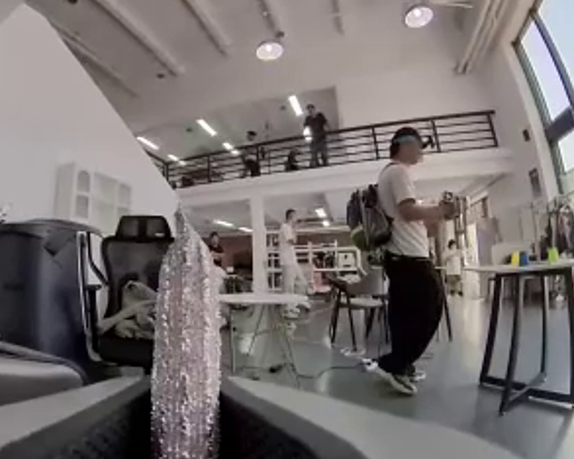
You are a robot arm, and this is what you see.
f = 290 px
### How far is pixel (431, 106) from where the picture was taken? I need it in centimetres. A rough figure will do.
600 centimetres.

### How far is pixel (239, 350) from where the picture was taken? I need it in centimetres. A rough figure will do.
275 centimetres.

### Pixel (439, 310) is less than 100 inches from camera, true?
Yes.

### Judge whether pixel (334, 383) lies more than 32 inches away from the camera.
Yes.

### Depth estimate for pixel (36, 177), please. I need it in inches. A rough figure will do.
81 inches.

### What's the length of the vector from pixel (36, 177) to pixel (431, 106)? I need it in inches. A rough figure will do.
274 inches.

